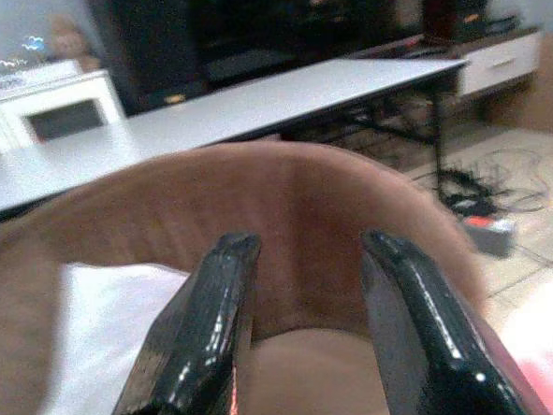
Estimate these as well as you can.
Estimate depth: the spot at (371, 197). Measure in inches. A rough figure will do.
approx. 24 in

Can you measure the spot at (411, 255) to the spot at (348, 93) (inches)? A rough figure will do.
approx. 36 in

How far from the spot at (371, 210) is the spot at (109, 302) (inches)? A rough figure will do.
approx. 16 in

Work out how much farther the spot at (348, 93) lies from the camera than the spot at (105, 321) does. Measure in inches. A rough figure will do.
approx. 17 in

